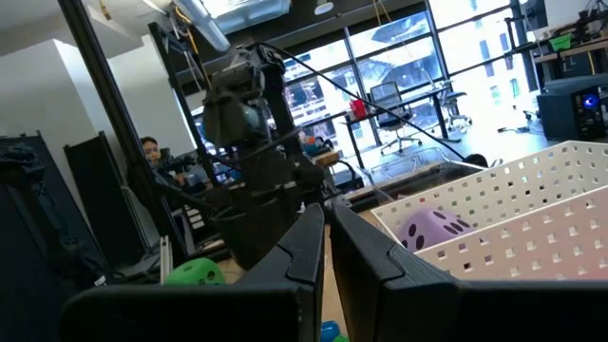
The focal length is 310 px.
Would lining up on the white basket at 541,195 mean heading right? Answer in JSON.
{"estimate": true}
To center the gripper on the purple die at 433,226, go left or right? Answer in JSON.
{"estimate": "right"}
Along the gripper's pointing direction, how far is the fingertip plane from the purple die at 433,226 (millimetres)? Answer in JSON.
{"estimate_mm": 207}
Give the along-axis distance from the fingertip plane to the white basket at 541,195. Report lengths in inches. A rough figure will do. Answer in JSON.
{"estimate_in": 11}
